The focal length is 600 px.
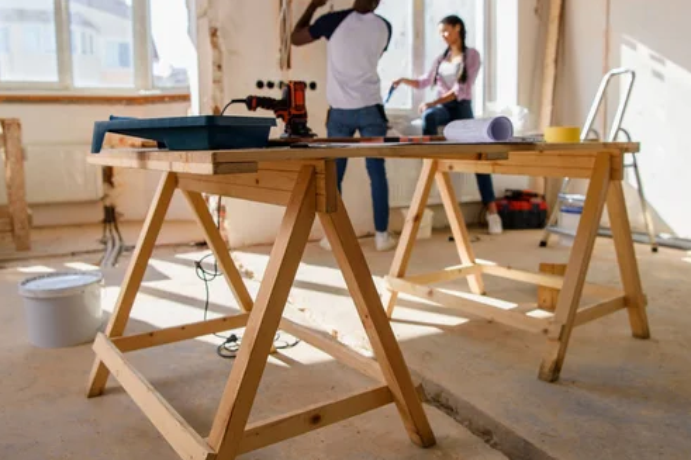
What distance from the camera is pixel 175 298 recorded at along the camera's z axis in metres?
2.78

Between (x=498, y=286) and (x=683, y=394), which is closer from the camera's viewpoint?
(x=683, y=394)

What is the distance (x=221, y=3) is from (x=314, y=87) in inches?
30.7

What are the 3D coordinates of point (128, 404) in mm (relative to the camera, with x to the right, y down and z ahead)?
(-621, 500, 1740)

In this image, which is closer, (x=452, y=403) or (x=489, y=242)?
(x=452, y=403)

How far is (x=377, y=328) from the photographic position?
1.35 metres

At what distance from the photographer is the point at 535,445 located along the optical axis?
1396 mm

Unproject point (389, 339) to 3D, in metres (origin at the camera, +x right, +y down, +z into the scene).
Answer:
(0.10, 0.25, 1.37)

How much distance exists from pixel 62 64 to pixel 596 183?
4743mm

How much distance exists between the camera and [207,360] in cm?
203

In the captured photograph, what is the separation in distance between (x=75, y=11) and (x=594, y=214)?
4848 mm

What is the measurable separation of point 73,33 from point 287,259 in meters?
4.86

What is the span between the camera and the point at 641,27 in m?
4.08

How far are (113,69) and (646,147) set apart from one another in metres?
4.41

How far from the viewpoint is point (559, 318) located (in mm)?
1844

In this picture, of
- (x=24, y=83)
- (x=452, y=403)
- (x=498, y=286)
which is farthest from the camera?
(x=24, y=83)

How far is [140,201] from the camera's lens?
533cm

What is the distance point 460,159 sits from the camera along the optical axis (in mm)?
2111

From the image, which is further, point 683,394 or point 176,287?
point 176,287

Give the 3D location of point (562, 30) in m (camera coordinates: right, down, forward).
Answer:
(1.77, -1.63, 4.77)

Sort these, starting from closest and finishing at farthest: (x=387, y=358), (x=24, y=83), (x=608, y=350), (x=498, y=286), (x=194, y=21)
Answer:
(x=387, y=358), (x=608, y=350), (x=498, y=286), (x=194, y=21), (x=24, y=83)

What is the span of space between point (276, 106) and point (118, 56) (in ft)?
14.3

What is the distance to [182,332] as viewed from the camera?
184 centimetres
